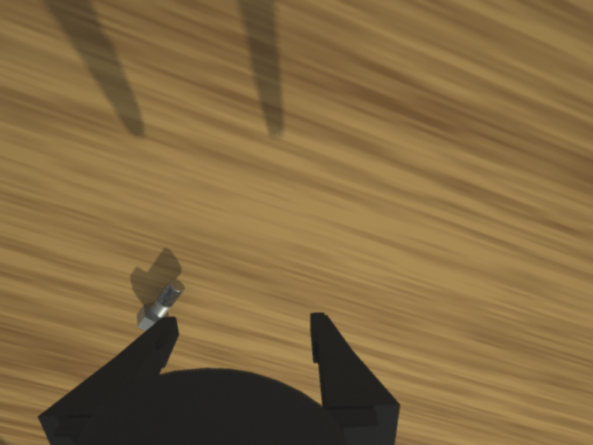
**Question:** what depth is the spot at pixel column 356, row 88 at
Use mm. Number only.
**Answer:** 168

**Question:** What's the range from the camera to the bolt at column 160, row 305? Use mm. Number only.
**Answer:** 195

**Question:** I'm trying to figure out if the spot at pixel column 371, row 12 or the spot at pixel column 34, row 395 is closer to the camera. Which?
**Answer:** spot at pixel column 371, row 12

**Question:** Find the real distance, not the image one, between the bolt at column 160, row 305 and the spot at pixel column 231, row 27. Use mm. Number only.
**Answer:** 154

